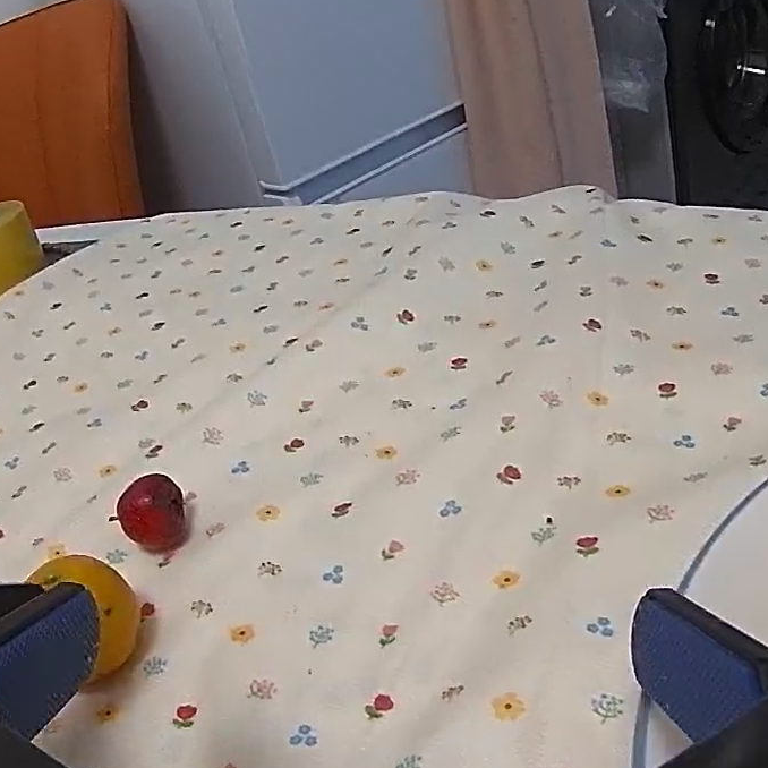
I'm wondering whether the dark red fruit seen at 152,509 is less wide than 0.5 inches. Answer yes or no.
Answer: no
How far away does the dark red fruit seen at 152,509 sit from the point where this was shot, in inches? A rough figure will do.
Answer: Somewhere near 11 inches.
